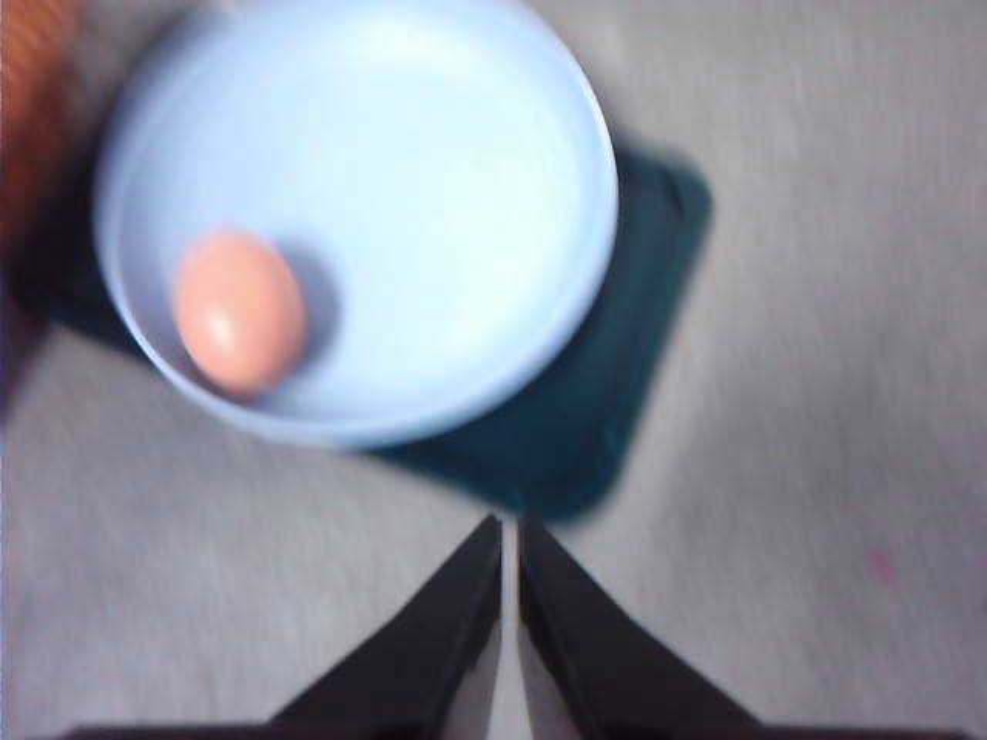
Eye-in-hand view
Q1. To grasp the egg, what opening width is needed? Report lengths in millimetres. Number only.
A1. 45

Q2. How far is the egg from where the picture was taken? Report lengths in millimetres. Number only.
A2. 240

